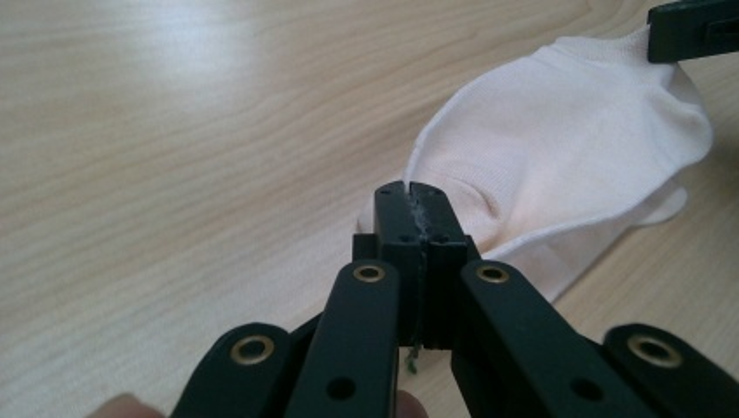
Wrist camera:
Pixel (459, 253): more than 40 millimetres from the lens or not? (Y/N)
Answer:
Y
Tell me how far into the scene the fabric near (565, 148) sits, measured from the camera.
Answer:
170 millimetres
Pixel (347, 44) farther than pixel (494, 141) by?
Answer:
58 millimetres
Which of pixel (720, 321) and pixel (427, 382) is at the greater distance from the camera?
Answer:
pixel (720, 321)
Looking at this photo, what's the depth of pixel (129, 211)?
Answer:
146 millimetres
So how far away from us is pixel (74, 232) in this picture?
Answer:
138 millimetres
Length of the straight line joining the fabric near (565, 148) and pixel (494, 141)?
Answer:
34 millimetres
